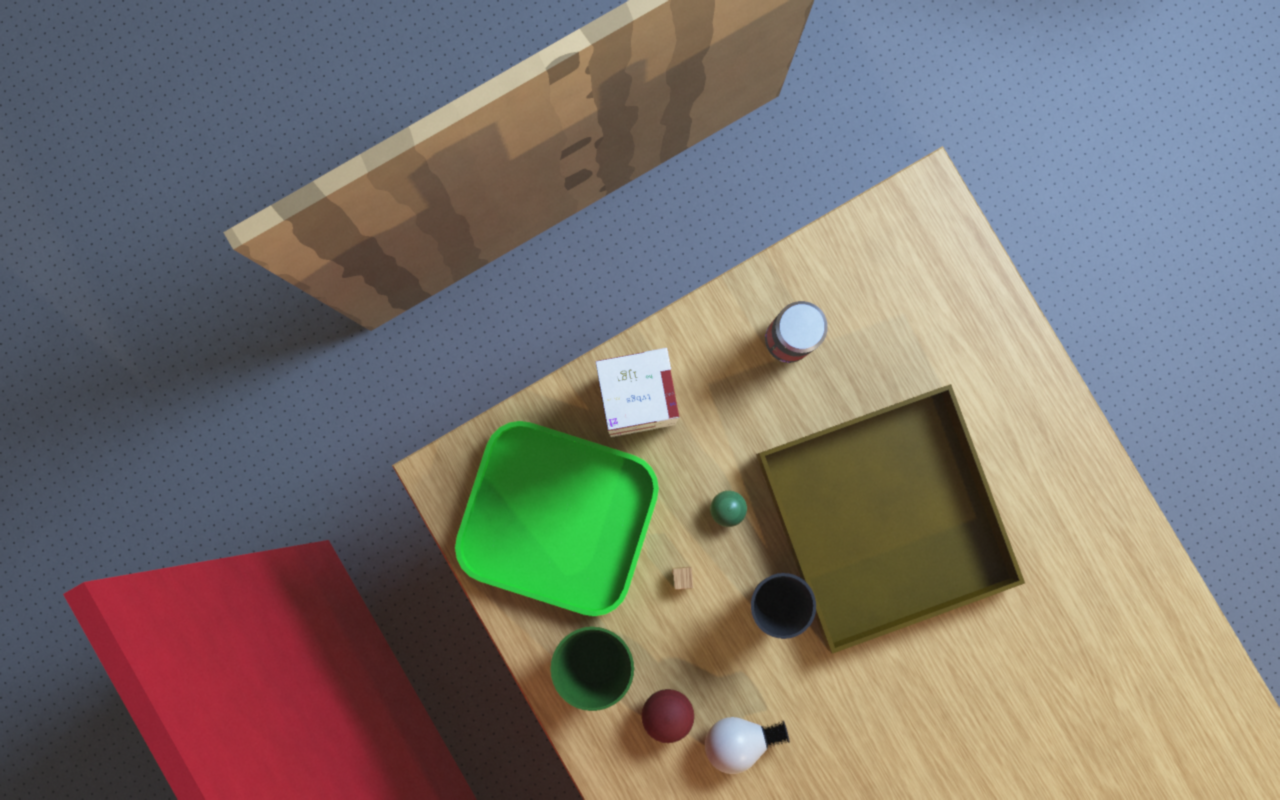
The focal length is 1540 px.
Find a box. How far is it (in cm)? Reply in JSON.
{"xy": [637, 392], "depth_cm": 149.7}
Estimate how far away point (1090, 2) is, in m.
2.384
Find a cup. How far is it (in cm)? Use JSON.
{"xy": [592, 668], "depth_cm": 166.8}
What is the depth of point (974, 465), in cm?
165.2
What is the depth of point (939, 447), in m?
1.684
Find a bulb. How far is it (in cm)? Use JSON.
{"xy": [741, 743], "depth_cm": 161.1}
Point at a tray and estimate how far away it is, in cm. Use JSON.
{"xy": [890, 518], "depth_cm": 167.9}
